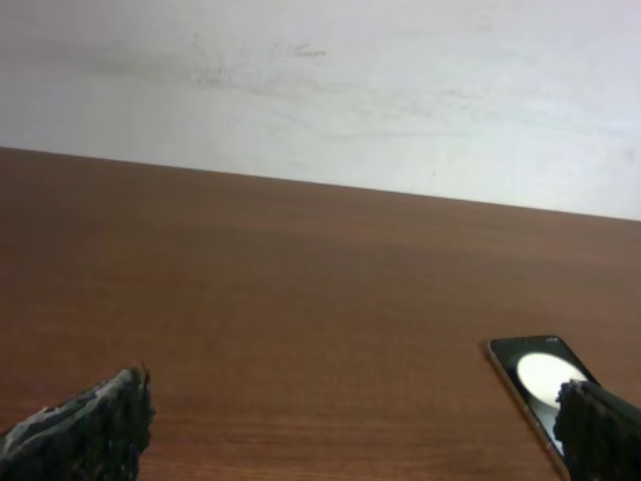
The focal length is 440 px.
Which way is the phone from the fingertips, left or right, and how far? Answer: About 12.6 cm to the right.
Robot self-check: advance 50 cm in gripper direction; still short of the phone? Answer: No.
